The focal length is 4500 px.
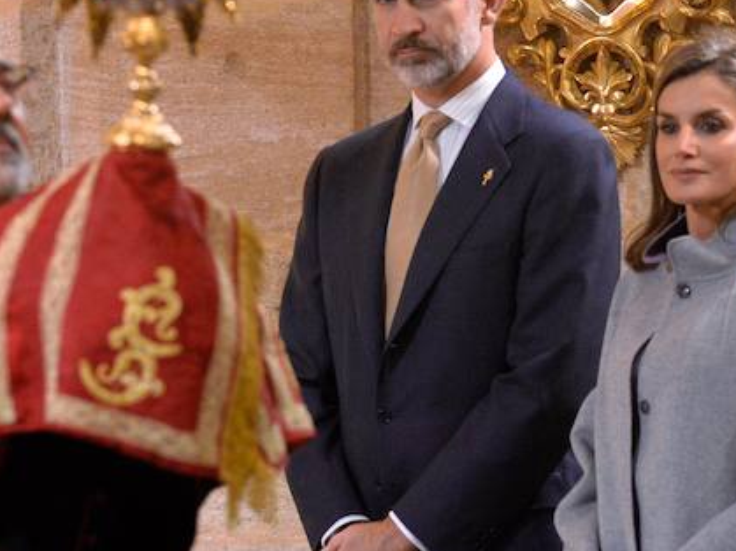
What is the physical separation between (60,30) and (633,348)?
142 inches

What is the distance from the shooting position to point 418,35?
765 cm

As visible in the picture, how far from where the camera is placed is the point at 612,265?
298 inches

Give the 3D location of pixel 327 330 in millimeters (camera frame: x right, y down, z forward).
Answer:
(-71, 97, 7876)

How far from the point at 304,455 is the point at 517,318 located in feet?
1.57

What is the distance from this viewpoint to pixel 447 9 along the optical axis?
7.68 meters

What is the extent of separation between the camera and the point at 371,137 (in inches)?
318

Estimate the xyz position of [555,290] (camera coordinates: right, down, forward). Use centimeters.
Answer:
(31, 2, 738)

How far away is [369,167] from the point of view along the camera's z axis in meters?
7.93

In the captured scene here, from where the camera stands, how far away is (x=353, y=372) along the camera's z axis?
7.60 meters

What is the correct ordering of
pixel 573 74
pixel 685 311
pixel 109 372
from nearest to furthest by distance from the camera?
1. pixel 109 372
2. pixel 685 311
3. pixel 573 74

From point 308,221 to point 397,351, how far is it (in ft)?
2.17

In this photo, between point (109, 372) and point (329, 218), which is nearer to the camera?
point (109, 372)

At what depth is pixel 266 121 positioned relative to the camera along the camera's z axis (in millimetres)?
9917

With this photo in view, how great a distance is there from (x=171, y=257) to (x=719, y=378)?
2083 millimetres

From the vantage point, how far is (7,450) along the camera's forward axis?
499 centimetres

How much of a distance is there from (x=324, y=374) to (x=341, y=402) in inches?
6.6

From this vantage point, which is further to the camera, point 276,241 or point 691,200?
point 276,241

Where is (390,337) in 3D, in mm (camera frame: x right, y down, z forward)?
(38, 104, 7475)

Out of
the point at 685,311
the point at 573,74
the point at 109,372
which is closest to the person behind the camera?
the point at 109,372

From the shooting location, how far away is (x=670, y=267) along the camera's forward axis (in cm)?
694

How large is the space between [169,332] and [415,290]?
2829mm
